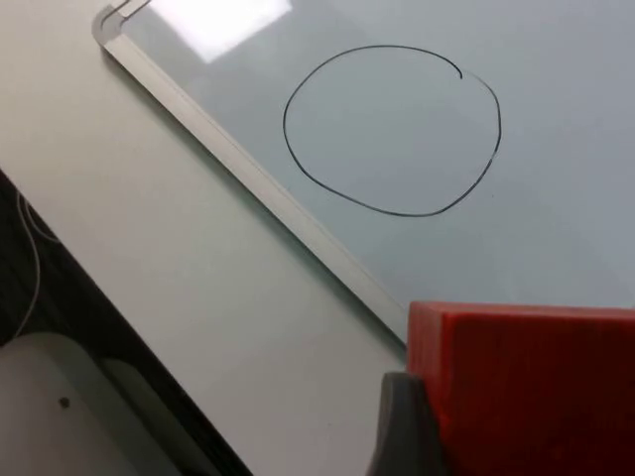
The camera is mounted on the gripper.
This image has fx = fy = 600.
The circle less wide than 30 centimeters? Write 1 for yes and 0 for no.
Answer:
1
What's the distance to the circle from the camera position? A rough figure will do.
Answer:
39 centimeters.
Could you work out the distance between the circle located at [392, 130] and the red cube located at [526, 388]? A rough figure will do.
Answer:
30 centimeters.
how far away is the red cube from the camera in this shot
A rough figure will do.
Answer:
11 centimeters.
